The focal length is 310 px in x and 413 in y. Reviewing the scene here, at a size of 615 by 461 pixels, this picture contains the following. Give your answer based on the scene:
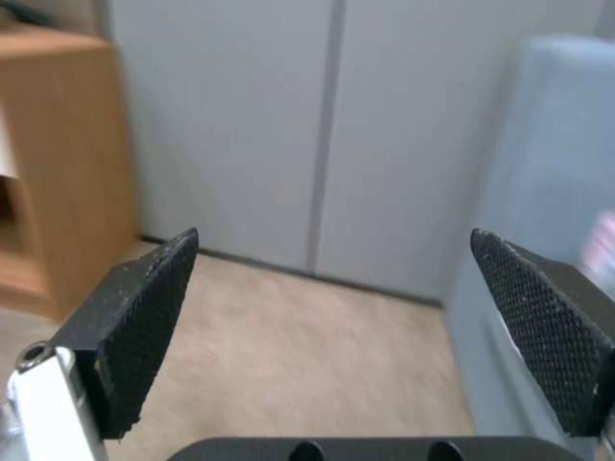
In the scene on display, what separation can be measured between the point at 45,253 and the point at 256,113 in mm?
517

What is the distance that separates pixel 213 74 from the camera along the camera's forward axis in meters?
0.766

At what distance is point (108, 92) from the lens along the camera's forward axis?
0.789 m

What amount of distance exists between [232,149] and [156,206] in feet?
0.994

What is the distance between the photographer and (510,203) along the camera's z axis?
582 millimetres

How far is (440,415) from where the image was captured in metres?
0.688

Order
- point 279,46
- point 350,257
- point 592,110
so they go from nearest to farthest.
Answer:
point 592,110, point 279,46, point 350,257

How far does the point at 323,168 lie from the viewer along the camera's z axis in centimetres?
81.8

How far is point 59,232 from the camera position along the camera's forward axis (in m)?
0.690

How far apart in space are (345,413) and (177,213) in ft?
2.122

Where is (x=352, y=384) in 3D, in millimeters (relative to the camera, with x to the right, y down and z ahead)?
(101, 267, 717)

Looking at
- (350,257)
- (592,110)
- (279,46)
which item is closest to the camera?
(592,110)

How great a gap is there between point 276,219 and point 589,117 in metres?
0.689

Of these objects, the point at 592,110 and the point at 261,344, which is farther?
the point at 261,344

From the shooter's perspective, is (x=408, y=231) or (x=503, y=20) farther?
(x=408, y=231)

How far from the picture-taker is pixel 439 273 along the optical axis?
0.883m

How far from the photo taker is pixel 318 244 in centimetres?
91.3

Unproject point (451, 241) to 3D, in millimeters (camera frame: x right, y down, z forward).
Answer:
(384, 24, 838)

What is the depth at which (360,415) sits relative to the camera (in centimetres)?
66.3

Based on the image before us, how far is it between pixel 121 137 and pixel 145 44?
212 mm

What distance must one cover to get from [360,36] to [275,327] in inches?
21.95

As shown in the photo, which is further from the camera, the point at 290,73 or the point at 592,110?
the point at 290,73

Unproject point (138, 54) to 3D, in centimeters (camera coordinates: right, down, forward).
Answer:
(-42.3, -32.6, 77.7)
